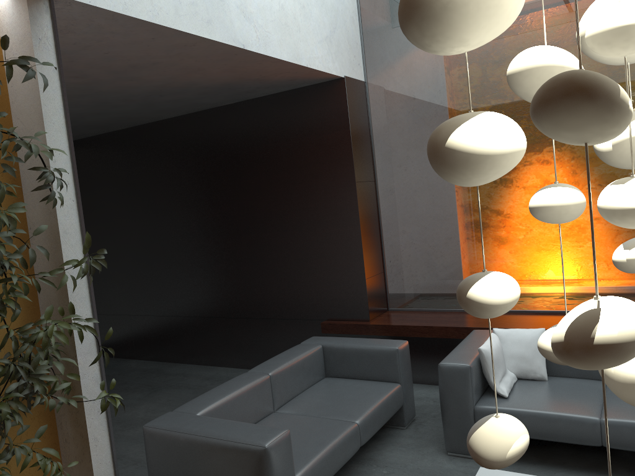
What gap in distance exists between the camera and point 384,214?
5764 mm

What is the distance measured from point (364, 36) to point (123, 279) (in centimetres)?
433

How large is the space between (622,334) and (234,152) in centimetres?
583

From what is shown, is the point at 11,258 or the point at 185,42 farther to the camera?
the point at 185,42

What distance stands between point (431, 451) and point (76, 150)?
6.01 metres

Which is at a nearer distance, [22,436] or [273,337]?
[22,436]

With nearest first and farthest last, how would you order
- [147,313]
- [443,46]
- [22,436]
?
[443,46]
[22,436]
[147,313]

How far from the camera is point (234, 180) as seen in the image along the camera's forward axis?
6.11m

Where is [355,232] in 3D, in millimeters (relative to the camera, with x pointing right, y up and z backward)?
(370, 52, -5425)

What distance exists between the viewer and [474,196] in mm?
5263

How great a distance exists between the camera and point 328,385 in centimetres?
434

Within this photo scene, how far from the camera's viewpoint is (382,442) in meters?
4.13

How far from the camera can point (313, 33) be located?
4844 mm

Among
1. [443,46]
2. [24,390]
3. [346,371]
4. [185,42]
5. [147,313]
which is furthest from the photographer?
[147,313]

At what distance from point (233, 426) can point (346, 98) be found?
11.1 ft

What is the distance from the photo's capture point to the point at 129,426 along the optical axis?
197 inches

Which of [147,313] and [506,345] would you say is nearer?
[506,345]

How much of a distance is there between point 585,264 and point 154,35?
13.0ft

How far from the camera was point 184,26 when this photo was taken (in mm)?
3464

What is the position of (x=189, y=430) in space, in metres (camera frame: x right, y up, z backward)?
(-0.71, -1.07, -3.07)

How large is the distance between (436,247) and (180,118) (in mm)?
3289

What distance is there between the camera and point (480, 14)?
24.6 inches

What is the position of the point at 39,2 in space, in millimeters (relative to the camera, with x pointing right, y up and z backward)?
(-1328, 1127, -2627)
